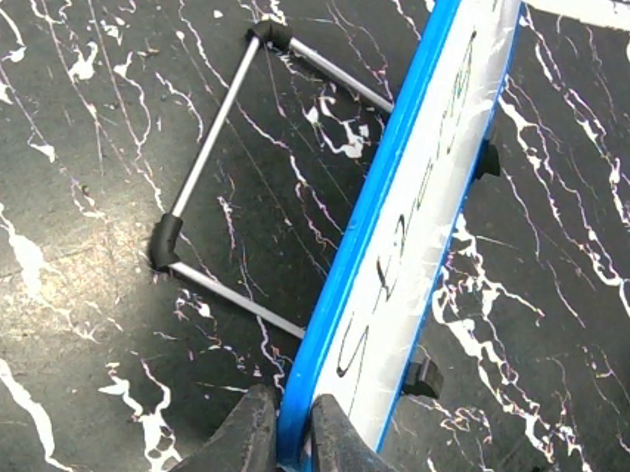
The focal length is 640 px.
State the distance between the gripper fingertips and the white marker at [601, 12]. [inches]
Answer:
8.7 inches.
